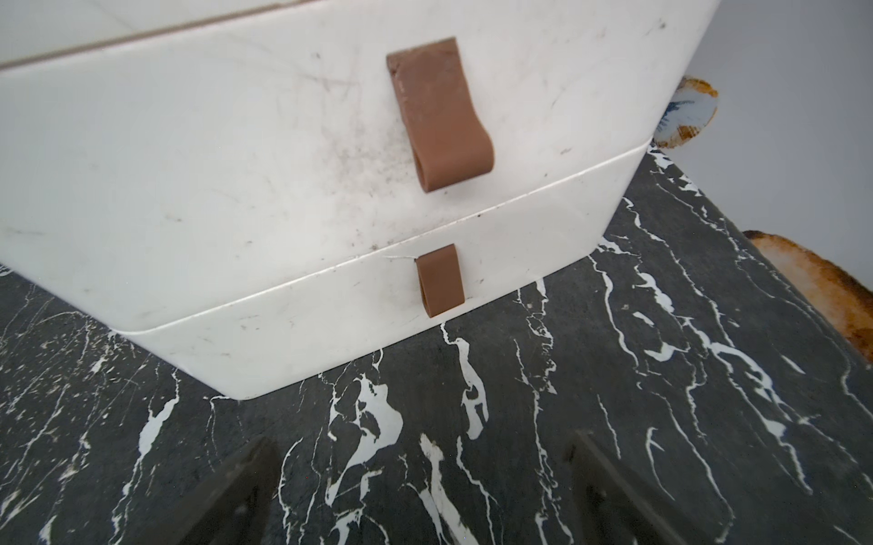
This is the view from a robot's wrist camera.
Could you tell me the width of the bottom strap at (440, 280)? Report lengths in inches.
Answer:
0.8 inches.
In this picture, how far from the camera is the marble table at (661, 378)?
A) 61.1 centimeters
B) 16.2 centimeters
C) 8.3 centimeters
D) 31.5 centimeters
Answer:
B)
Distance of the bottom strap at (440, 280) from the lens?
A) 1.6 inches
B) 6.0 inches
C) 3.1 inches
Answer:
B)
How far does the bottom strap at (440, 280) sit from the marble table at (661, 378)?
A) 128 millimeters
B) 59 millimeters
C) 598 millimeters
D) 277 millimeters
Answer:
A)
